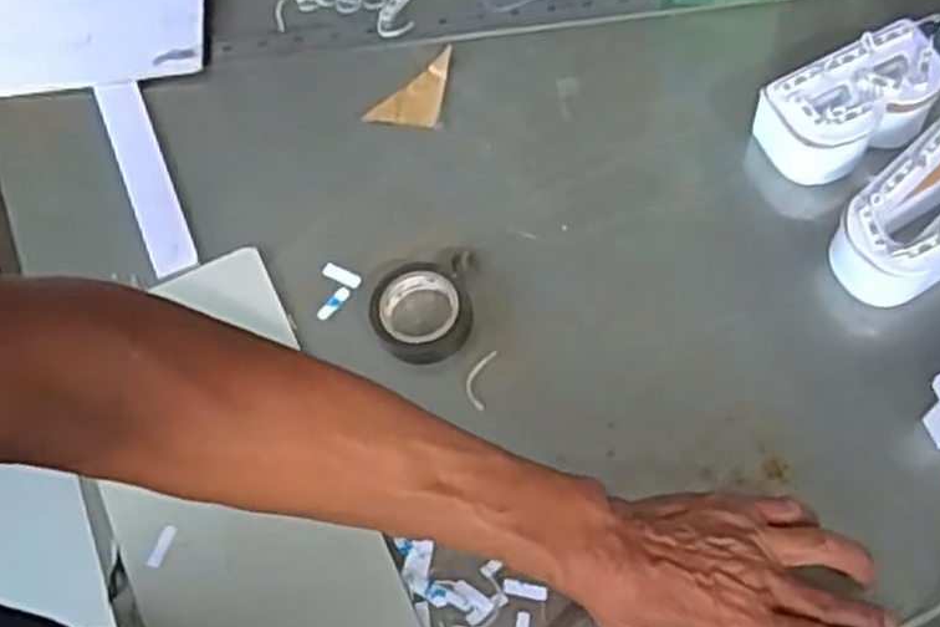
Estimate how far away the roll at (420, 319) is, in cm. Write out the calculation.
Edges: (369, 313), (473, 313)
Real size ≈ 6.4 cm
Size in pixels = 473 − 369 = 104 px
Focal length ≈ 980 px
Depth = focal length × real size ÷ size in pixels = 980 × 6.4 ÷ 104 = 60.3 cm
